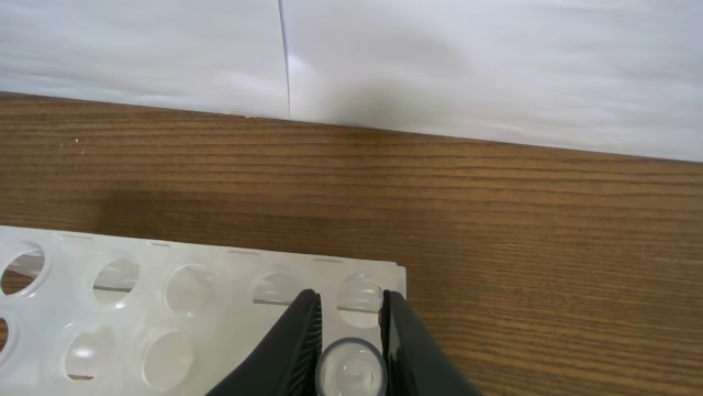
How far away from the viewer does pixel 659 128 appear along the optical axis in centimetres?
26.1

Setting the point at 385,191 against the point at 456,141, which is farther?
the point at 456,141

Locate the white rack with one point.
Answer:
[164,319]

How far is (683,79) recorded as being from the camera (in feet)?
0.725

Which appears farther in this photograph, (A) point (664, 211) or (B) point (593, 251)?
(A) point (664, 211)

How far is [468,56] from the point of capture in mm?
217

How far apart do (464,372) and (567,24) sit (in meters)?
0.202

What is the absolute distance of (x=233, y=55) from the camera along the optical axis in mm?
228

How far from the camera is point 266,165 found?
257mm

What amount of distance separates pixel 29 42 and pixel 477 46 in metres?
0.285

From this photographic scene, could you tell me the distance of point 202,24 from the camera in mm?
210

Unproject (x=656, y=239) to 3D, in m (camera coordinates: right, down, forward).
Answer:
(0.220, 0.027, 0.257)

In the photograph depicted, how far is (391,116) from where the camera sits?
0.883 feet

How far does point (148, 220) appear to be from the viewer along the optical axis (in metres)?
0.232

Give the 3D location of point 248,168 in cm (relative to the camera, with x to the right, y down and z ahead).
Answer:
(-7.3, -2.3, 25.4)

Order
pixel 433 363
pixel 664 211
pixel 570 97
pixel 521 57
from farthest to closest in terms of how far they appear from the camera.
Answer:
pixel 664 211 > pixel 570 97 > pixel 521 57 > pixel 433 363

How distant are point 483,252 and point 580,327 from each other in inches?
2.86

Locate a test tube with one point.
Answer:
(352, 372)

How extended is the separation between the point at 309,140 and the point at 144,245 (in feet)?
0.505
